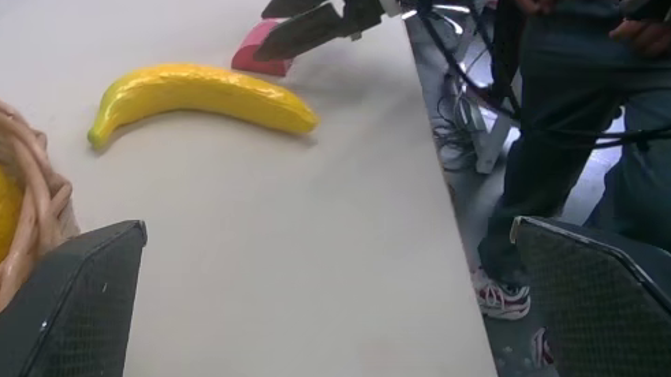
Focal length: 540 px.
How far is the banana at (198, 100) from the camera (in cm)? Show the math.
Physical size ≈ 13.3 cm
Edges: (98, 108), (294, 94)
Apparent size = √((294 - 98)² + (108 - 94)²) = 196 px
Distance = focal length · physical size / apparent size = 540 · 13.3 / 196 = 36.6 cm
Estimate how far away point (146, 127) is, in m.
0.376
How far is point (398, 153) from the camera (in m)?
0.378
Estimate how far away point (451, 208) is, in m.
0.338
